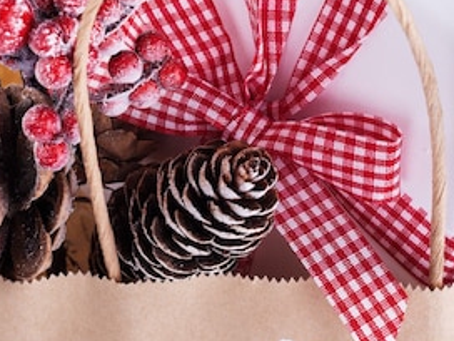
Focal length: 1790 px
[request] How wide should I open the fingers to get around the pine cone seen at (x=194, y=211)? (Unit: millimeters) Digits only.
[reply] 37
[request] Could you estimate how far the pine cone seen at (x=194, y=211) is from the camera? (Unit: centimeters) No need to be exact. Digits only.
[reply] 54
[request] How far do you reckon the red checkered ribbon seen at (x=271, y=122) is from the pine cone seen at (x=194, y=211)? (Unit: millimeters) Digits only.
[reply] 44
